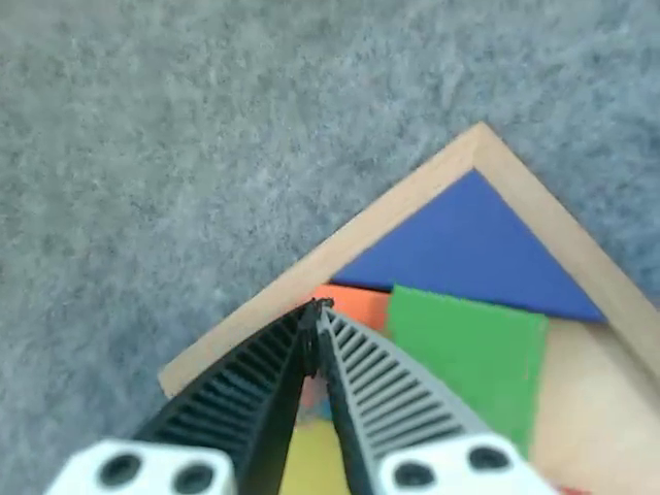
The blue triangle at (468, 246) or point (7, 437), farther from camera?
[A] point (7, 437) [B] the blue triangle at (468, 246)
[A]
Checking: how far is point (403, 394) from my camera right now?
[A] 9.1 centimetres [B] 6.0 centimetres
[A]
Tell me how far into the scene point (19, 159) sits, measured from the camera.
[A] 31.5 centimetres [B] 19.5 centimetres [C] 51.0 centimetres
[B]
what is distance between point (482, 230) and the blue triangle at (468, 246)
0.5 centimetres
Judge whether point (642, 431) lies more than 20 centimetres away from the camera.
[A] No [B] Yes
[A]
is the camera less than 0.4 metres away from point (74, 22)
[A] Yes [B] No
[A]
